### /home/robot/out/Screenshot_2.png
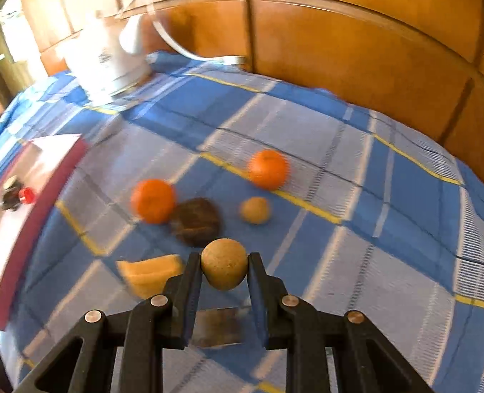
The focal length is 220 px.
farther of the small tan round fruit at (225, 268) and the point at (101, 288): point at (101, 288)
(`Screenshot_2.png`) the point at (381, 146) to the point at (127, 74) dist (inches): 17
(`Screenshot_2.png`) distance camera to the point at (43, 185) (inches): 7
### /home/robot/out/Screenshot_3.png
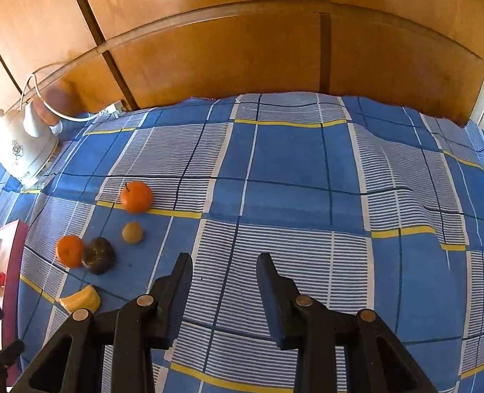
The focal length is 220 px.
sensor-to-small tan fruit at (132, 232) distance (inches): 8
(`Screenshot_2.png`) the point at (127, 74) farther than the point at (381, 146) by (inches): 3
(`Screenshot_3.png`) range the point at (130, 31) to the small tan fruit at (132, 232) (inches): 14
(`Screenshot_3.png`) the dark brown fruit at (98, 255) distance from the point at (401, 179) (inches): 14
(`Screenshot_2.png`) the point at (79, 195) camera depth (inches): 8
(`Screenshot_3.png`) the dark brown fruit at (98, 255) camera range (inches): 8
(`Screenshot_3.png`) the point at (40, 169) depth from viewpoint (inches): 13
